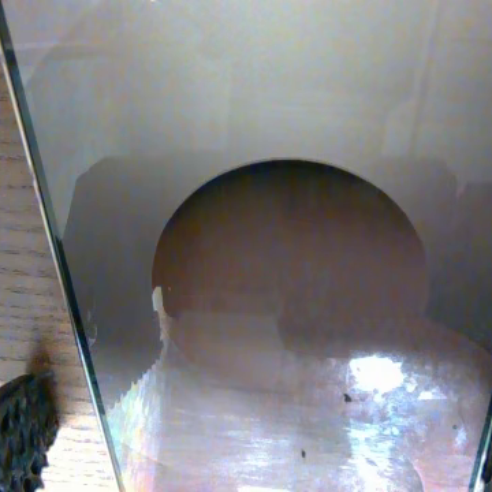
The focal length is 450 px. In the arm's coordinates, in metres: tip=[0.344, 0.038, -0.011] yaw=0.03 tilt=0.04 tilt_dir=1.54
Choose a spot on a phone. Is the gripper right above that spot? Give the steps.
Phone: at (286, 275)
Going straight down, the gripper lands at: (271, 398)
Offset right in the image ~ 0.003 m
Offset up in the image ~ 0.031 m
Image right, in the arm's axes = (cos(yaw), sin(yaw)) = (cos(0.03), sin(0.03)) = (1.000, 0.030)
Image up, in the arm's axes = (-sin(yaw), cos(yaw)) = (-0.030, 1.000)
Move = offset right * image right + offset up * image up = 0.003 * (1.000, 0.030) + 0.031 * (-0.030, 1.000) = (0.002, 0.031) m
Target = tip + move = (0.344, 0.038) + (0.002, 0.031) = (0.346, 0.069) m
Distance to move = sqrt(0.002**2 + 0.031**2) = 0.031 m
Lined up (within 0.02 m)? 0.031 >= 0.02, so no
